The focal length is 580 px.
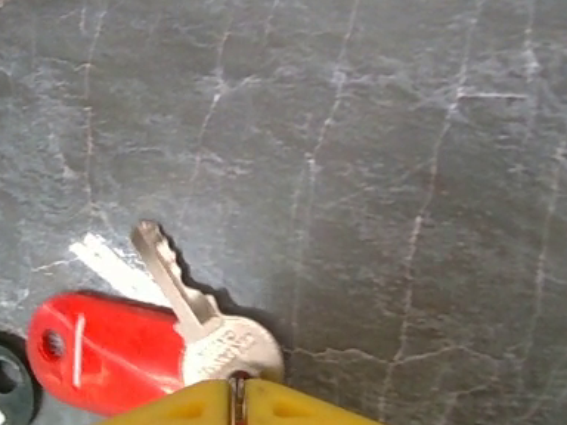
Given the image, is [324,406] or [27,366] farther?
[27,366]

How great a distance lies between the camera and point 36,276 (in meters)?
0.113

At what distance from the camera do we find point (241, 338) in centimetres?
10.0

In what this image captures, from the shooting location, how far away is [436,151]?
0.304 feet

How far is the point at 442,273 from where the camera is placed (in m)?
0.094

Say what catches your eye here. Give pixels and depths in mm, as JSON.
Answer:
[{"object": "black tag", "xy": [8, 379], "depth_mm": 116}, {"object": "red tag", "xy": [110, 354], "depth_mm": 107}, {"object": "key", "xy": [229, 350], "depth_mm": 100}]

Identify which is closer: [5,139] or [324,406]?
[324,406]

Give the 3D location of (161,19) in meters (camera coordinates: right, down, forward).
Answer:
(-0.022, -0.035, 0.103)

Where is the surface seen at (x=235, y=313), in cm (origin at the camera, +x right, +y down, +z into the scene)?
(-0.9, 1.8, 10.3)

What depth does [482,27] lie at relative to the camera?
9.0cm

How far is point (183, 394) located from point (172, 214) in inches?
1.36

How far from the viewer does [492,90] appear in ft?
0.295

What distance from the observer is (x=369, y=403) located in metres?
0.098

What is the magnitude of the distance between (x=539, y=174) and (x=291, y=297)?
4.3cm

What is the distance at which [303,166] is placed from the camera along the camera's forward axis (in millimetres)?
98

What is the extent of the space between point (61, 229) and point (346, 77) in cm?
6.2

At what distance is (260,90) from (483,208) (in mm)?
41
